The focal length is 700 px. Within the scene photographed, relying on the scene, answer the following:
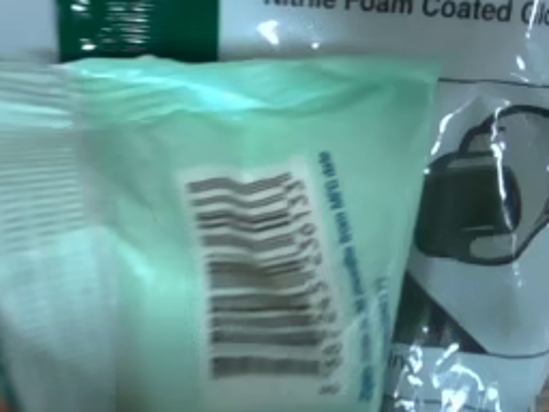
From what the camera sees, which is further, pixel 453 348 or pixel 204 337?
pixel 453 348

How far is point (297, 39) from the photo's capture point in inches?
3.32

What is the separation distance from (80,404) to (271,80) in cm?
4.2

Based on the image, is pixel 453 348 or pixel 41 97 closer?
pixel 41 97

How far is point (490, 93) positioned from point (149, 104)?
0.04m

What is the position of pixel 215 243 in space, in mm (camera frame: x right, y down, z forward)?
(-6, 4, 72)

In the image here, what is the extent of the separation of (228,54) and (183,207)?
22 mm

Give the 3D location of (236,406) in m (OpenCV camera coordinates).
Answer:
(-0.004, 0.021, 0.072)

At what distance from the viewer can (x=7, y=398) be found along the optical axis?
0.07 metres

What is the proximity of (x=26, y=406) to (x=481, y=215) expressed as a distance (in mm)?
61

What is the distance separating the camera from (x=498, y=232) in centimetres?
9.5

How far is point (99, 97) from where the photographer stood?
0.08 meters

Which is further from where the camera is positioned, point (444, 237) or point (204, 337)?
point (444, 237)

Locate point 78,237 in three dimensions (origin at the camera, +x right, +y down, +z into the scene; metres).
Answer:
(-0.020, 0.003, 0.069)

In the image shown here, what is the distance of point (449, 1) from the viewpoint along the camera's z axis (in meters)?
0.09

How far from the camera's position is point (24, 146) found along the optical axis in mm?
74

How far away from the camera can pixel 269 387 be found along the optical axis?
0.07m

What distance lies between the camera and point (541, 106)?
0.303ft

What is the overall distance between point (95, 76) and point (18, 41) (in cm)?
1.1

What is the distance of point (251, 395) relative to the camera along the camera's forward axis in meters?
0.07
